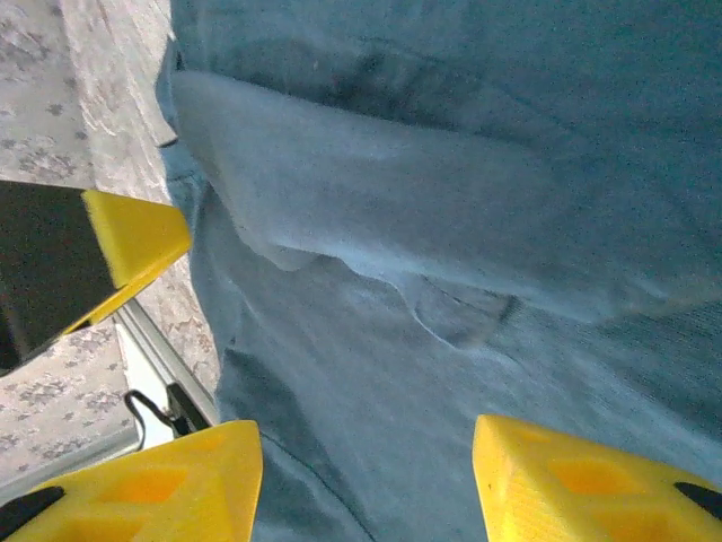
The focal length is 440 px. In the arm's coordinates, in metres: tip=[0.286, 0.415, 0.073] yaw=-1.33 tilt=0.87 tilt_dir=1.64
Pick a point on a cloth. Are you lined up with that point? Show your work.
Cloth: pixel (449, 203)
Where the gripper would land, going straight down: (504, 356)
Error right in the picture ≈ -0.008 m
Error up in the picture ≈ 0.044 m
Picture right, in the arm's axes = (cos(yaw), sin(yaw)) = (cos(-1.33), sin(-1.33)) = (0.238, -0.971)
Picture up, in the arm's axes = (-sin(yaw), cos(yaw)) = (0.971, 0.238)
Move = error right · picture right + error up · picture up = -0.008 · (0.238, -0.971) + 0.044 · (0.971, 0.238) = (0.041, 0.018) m
Goal = tip + move = (0.286, 0.415) + (0.041, 0.018) = (0.327, 0.433) m
Length of the move = √(0.041² + 0.018²) = 0.045 m
Lined up (within 0.02 m)? 0.045 ≥ 0.02, so no
